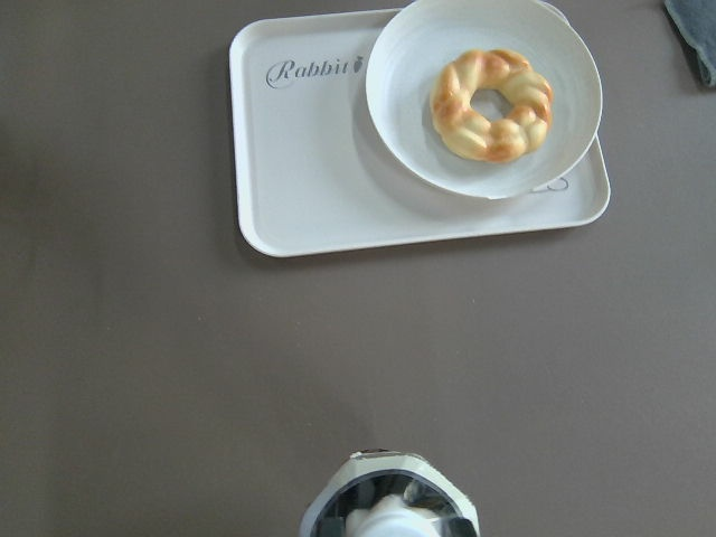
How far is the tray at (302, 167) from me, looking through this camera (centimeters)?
45.2 cm
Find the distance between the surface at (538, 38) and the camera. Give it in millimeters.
469 mm
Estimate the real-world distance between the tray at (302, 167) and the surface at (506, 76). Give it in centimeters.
19.2 cm
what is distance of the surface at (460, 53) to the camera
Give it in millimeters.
475 mm
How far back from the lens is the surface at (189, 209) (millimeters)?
440 mm
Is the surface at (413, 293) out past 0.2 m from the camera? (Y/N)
Y
